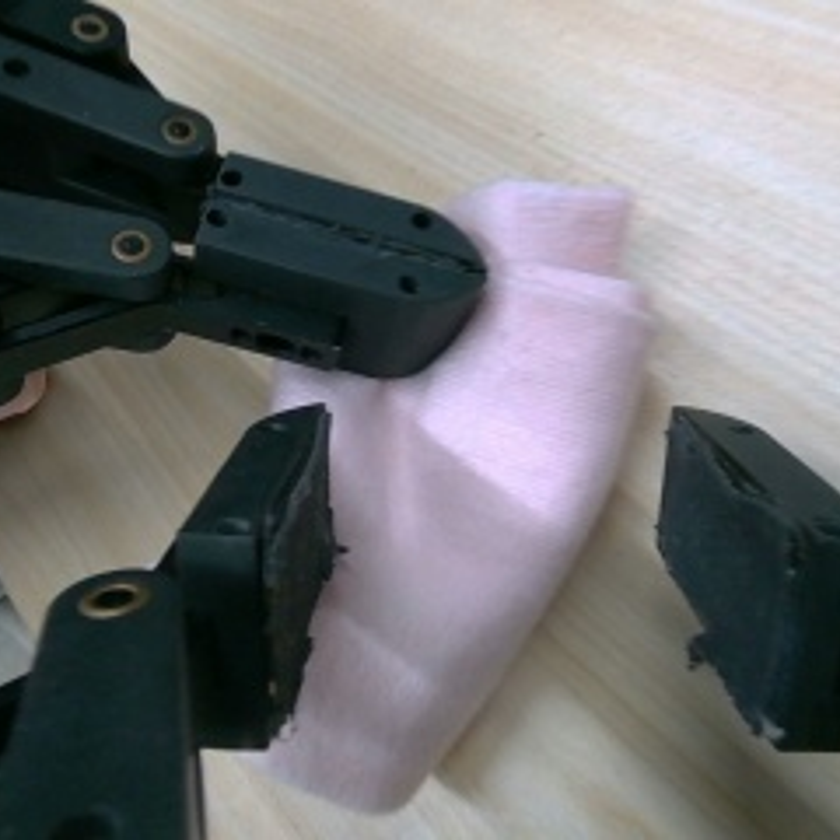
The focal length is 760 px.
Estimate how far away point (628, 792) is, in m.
0.112
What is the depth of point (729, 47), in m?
0.147
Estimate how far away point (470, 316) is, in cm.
11.7
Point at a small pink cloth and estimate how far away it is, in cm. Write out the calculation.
Position in the image: (516, 404)
Edge pixels: (309, 784), (540, 183)
Apparent size = √((540 − 309)² + (784 − 183)²) = 644 px
True size ≈ 9.9 cm
Distance = focal length × true size ÷ apparent size = 760 × 9.9 ÷ 644 = 11.7 cm
